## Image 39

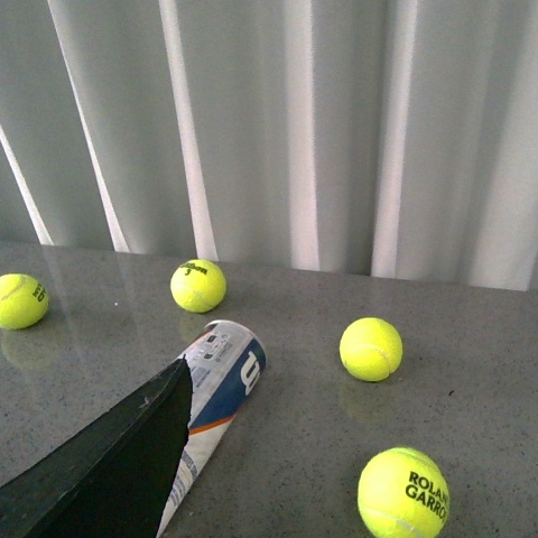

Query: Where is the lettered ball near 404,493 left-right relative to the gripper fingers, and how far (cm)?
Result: right by 3.9
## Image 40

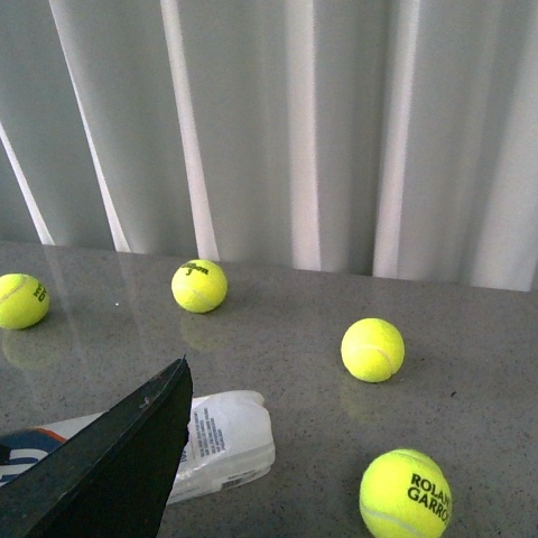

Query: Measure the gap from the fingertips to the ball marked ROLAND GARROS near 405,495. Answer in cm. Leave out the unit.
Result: 24.0
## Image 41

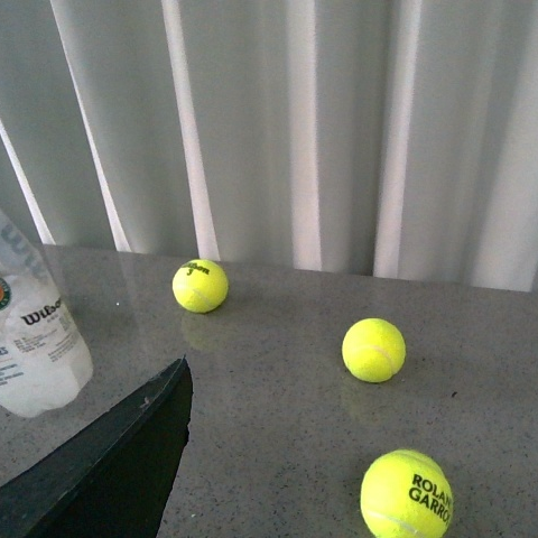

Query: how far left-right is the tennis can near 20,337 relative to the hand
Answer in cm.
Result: left by 23.8
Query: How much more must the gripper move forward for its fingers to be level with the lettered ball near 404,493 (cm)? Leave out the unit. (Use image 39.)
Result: 11.1
